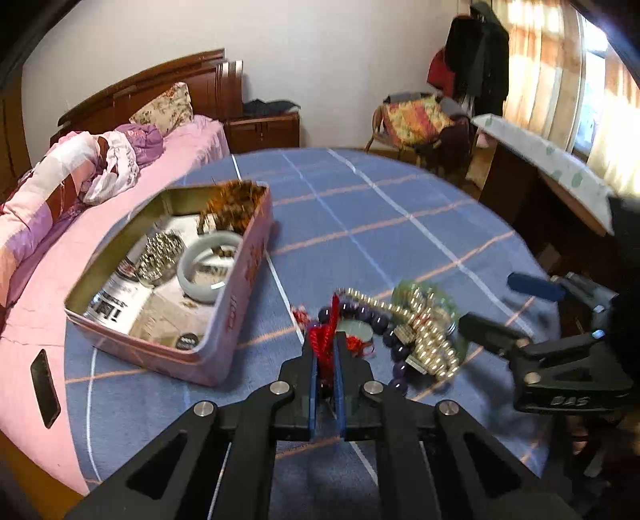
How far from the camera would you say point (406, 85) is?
164.1cm

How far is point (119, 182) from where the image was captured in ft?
2.123

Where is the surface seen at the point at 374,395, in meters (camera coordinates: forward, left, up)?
(0.073, -0.017, -0.039)

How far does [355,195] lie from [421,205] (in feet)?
0.306

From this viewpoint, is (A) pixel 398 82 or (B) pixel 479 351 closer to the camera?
(B) pixel 479 351

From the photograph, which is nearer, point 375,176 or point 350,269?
point 350,269

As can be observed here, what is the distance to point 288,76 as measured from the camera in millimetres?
1464

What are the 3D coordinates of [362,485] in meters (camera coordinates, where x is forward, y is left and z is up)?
(0.094, -0.021, -0.111)

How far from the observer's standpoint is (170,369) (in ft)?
0.421

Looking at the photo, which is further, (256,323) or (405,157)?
(405,157)

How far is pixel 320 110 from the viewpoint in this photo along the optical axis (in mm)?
1739

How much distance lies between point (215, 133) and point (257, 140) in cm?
34.7

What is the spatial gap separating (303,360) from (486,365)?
14.8 centimetres

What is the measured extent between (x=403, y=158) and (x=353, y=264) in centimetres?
163.1

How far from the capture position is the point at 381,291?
0.208 meters

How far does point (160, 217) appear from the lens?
0.252 m

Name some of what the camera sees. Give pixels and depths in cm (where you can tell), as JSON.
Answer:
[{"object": "pale jade bangle", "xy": [208, 264]}, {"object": "black phone", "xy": [45, 384]}, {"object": "dark purple bead bracelet", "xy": [380, 324]}, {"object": "open pink tin", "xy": [236, 288], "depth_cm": 16.1}, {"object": "pearl necklace", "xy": [424, 340]}]

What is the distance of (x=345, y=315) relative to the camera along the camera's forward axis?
17.6 centimetres
